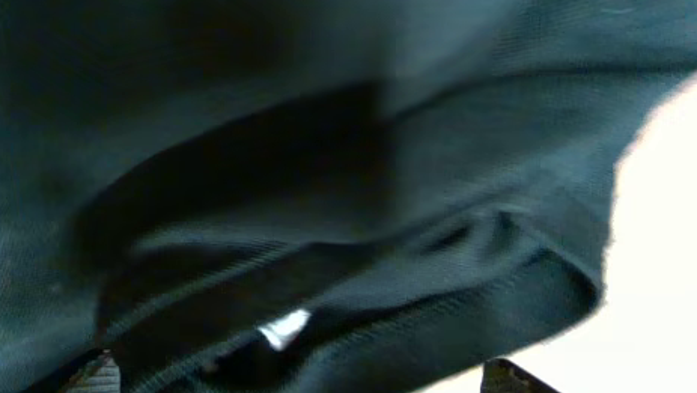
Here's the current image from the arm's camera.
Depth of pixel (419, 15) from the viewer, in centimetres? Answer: 10.7 centimetres.
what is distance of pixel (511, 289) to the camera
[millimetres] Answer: 144 millimetres.
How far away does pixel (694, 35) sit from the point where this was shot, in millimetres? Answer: 118 millimetres.
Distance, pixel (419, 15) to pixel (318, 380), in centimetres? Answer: 10.1 centimetres.
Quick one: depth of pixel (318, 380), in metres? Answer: 0.140 metres.
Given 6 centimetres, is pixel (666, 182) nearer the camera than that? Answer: No.
